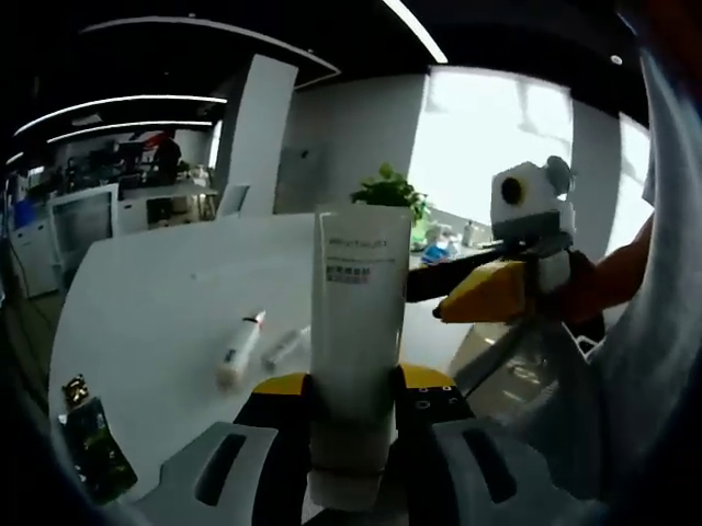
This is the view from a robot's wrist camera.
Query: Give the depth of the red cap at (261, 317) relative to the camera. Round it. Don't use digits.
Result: Fifteen inches
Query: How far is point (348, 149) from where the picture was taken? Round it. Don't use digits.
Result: One hundred thirteen inches
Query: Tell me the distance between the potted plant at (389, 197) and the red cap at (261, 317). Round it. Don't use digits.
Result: Thirty-five inches
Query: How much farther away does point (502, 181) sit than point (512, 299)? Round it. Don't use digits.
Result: Three inches
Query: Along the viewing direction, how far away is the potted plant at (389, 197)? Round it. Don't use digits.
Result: Forty-three inches
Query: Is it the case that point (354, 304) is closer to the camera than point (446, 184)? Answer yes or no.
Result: Yes
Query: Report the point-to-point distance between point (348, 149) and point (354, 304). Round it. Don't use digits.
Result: One hundred twenty-five inches
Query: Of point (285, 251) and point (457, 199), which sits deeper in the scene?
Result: Point (457, 199)
